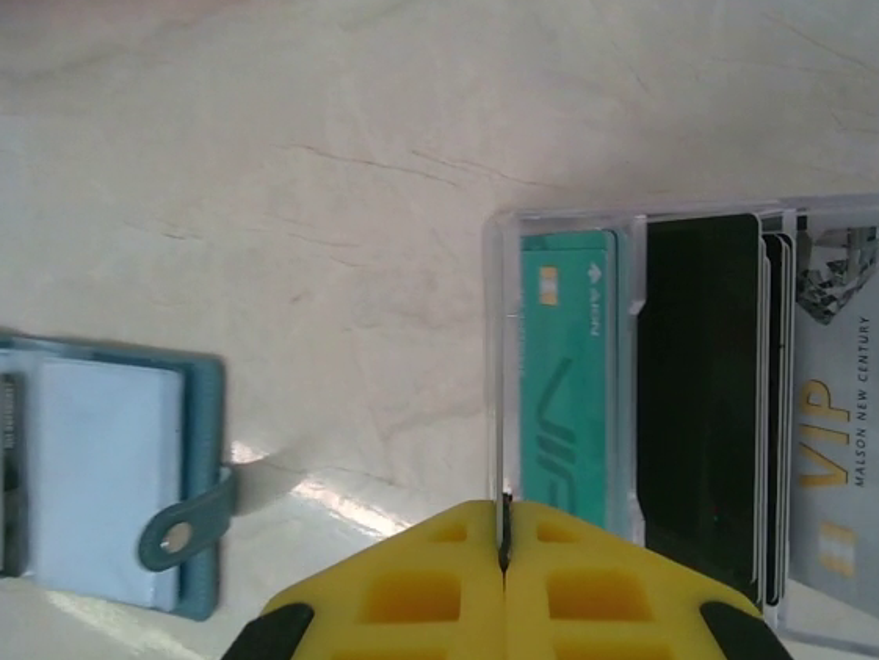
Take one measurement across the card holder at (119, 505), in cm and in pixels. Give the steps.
Physical size ≈ 10.1 cm
Opposite edges: (105, 597), (123, 346)
Apparent size = √((123 - 105)² + (597 - 346)²) = 252 px
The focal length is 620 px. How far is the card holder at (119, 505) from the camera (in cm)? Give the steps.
Distance from the camera = focal length × physical size / apparent size = 620 × 10.1 / 252 = 24.8 cm
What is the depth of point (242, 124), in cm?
22.8
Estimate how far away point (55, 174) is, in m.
0.25
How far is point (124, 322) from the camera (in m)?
0.25
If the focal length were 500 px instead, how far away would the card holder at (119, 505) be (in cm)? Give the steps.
Distance from the camera = focal length × physical size / apparent size = 500 × 10.1 / 252 = 20.0 cm
